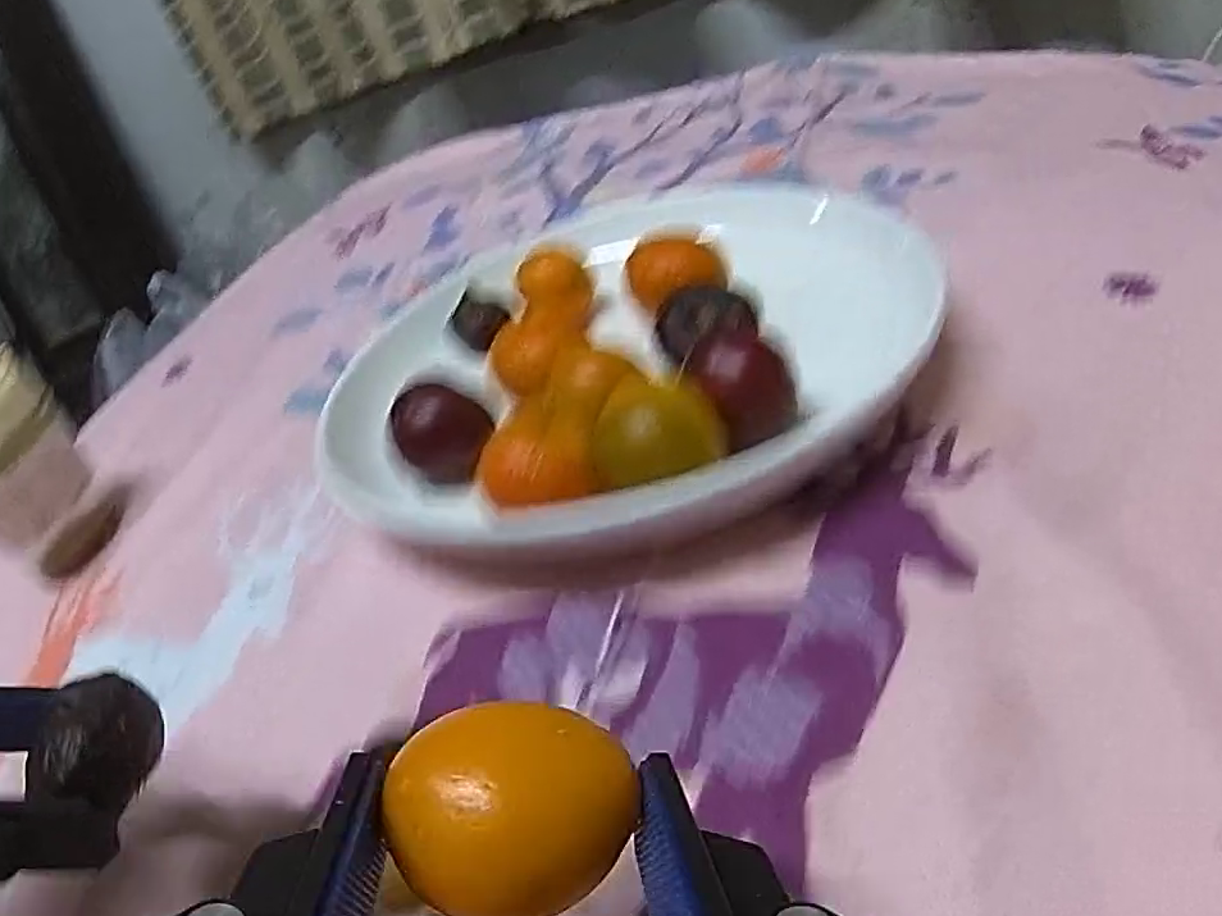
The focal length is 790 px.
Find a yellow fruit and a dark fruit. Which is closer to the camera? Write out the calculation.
Yellow fruit: at (504, 805), depth ≈ 10.3 cm
Dark fruit: at (439, 429), depth ≈ 27.6 cm
Depths: 10.3 < 27.6
Closer: yellow fruit
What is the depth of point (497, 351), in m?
0.302
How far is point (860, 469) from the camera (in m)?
0.228
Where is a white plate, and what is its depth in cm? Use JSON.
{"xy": [844, 285], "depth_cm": 28.4}
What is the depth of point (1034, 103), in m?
0.377
